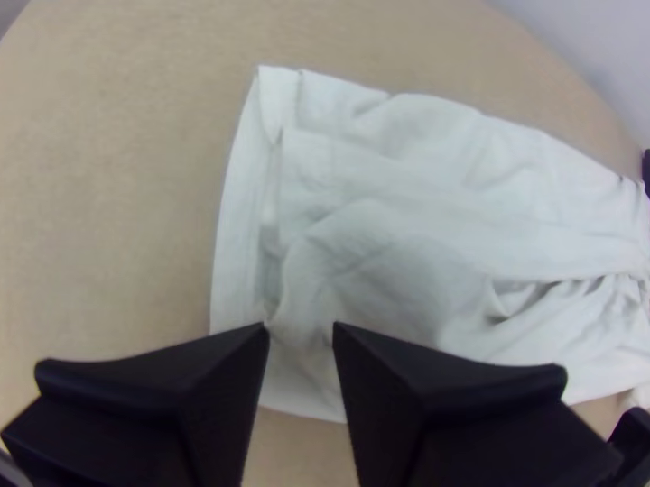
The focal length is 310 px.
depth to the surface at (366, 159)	14.8 centimetres
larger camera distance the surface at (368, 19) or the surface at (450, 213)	the surface at (368, 19)
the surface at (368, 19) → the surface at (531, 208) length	18.6 centimetres
